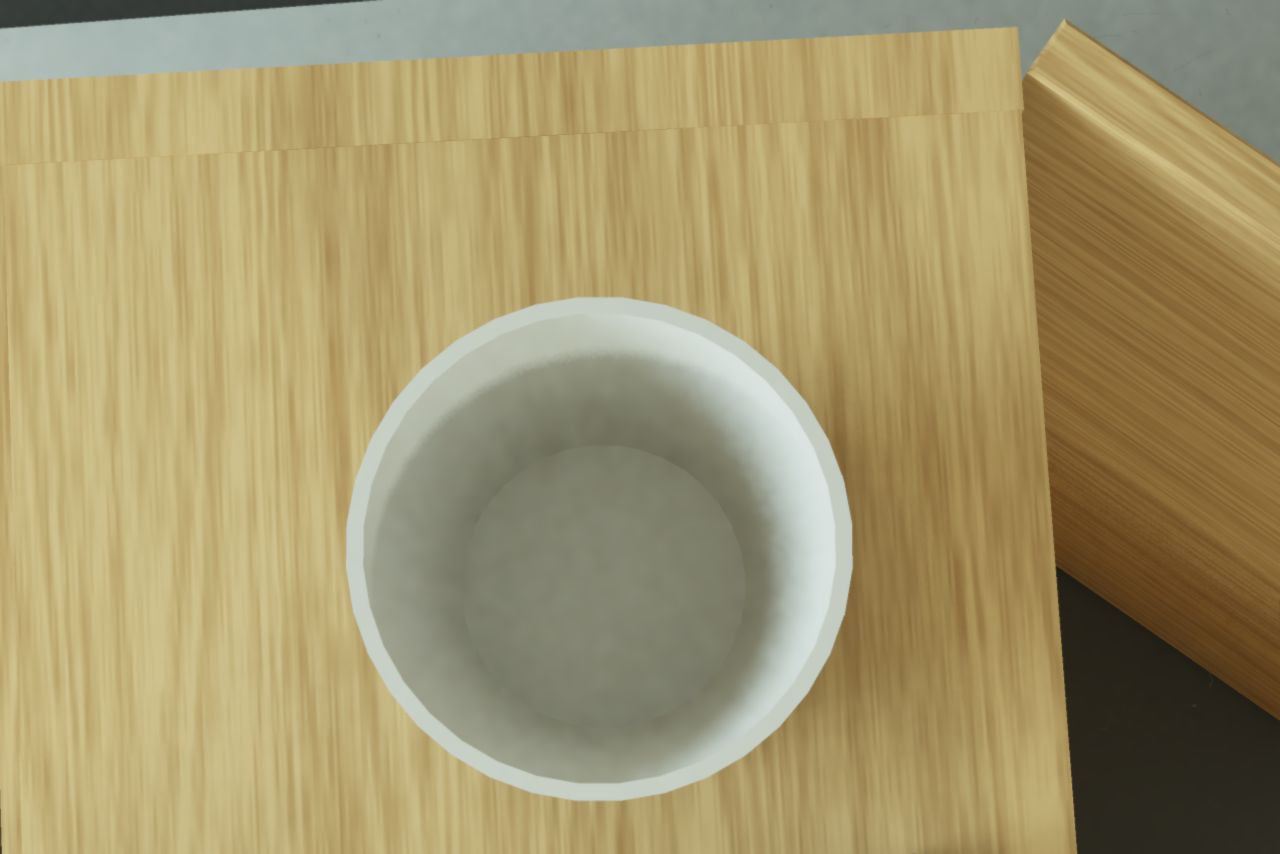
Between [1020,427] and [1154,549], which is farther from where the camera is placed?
[1154,549]

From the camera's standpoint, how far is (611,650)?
2.059 ft

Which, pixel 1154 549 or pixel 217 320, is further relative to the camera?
pixel 1154 549

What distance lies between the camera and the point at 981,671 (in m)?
0.631

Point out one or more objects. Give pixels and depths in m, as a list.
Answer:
- cup (599, 549): 0.631 m

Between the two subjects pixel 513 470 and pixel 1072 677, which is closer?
pixel 513 470

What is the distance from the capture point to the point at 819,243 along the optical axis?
2.112 feet

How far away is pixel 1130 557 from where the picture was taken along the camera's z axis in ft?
3.418

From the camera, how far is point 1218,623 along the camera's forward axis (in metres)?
1.047

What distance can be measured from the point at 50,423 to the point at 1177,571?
47.7 centimetres

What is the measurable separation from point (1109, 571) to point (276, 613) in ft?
1.681

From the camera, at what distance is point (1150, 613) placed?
1.110m

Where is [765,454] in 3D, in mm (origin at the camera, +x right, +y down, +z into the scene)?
(23, 5, 587)

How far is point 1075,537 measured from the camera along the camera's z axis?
107.2cm

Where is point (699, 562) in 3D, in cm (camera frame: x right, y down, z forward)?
(1.2, 2.7, 63.0)

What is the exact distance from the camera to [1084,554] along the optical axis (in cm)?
108.9

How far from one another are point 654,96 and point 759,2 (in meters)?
1.237
